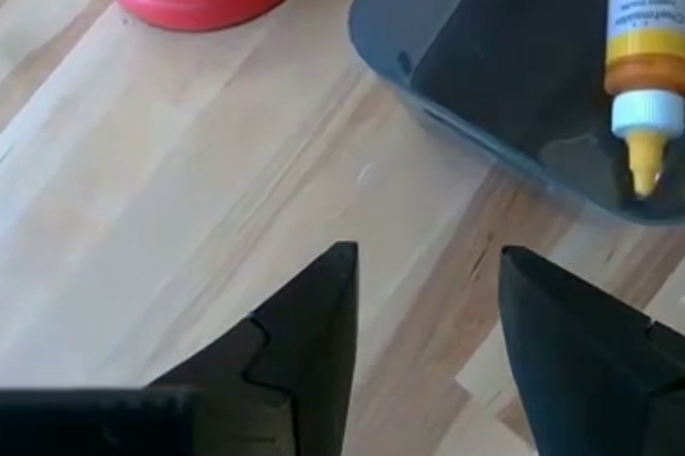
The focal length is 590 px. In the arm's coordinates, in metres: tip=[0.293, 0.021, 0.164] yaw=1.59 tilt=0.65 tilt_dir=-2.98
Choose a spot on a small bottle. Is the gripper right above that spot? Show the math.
Small bottle: pixel (649, 75)
Spot straight below the gripper: (449, 320)
Offset right in the image ~ 0.085 m
Offset up in the image ~ 0.092 m
Image right, in the arm's axes = (cos(yaw), sin(yaw)) = (cos(1.59), sin(1.59)) = (-0.019, 1.000)
Image up, in the arm's axes = (-sin(yaw), cos(yaw)) = (-1.000, -0.019)
Move = offset right * image right + offset up * image up = 0.085 * (-0.019, 1.000) + 0.092 * (-1.000, -0.019) = (-0.094, 0.083) m
Goal = tip + move = (0.293, 0.021) + (-0.094, 0.083) = (0.199, 0.104) m
Distance to move = sqrt((-0.094)**2 + 0.083**2) = 0.125 m
Lined up (within 0.02 m)? 0.125 >= 0.02, so no
